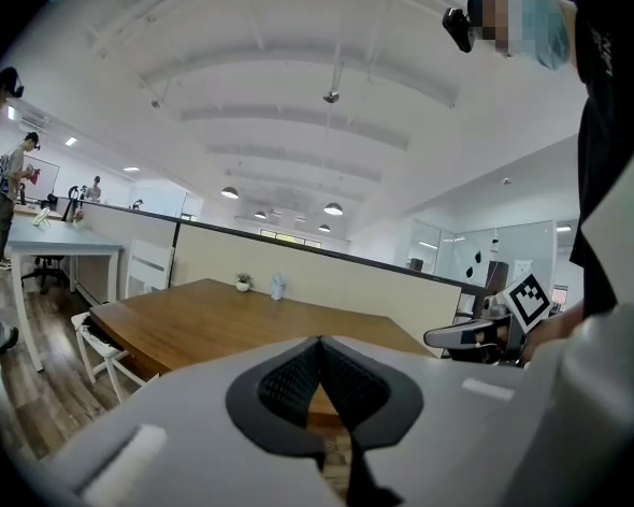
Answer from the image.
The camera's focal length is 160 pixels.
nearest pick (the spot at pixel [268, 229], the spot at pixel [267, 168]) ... the spot at pixel [267, 168]
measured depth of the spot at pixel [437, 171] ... 2.0 m
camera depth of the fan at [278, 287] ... 0.7 m
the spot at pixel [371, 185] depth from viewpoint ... 4.4 m
